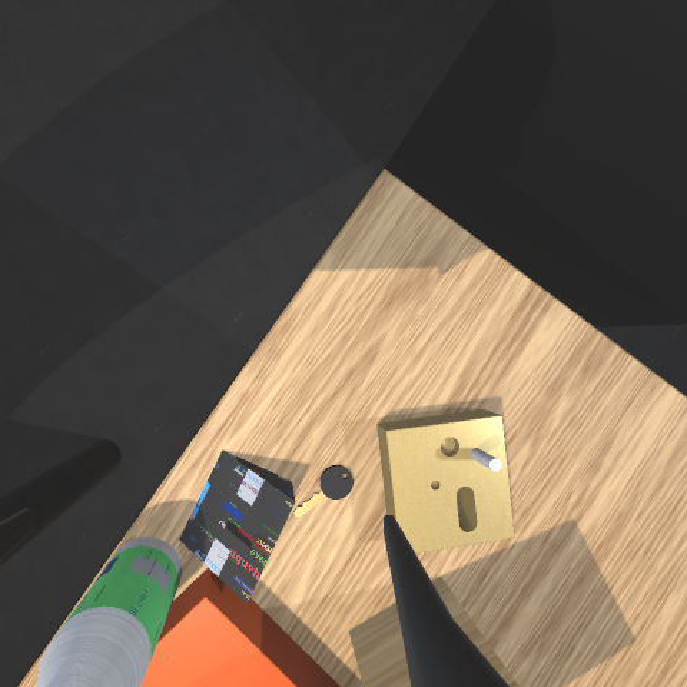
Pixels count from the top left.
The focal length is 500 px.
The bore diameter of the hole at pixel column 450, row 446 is 1.3 centimeters.
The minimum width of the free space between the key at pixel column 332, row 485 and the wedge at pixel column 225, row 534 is 1.1 centimeters.
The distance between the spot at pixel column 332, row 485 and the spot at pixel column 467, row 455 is 9.7 centimeters.
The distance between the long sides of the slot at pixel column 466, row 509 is 1.3 centimeters.
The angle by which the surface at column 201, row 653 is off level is 0°.
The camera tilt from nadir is 8°.
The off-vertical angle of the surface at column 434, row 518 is 90°.
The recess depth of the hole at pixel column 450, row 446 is 0.8 centimeters.
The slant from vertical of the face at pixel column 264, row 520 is 50°.
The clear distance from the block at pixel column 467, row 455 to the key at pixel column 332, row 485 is 2.2 centimeters.
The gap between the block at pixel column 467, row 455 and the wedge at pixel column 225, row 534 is 6.6 centimeters.
